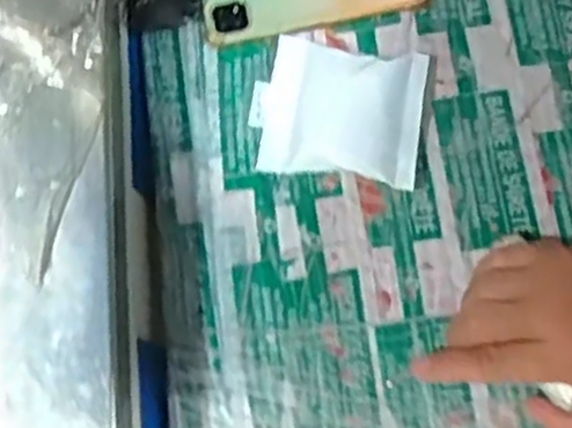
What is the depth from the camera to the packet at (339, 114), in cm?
59.0
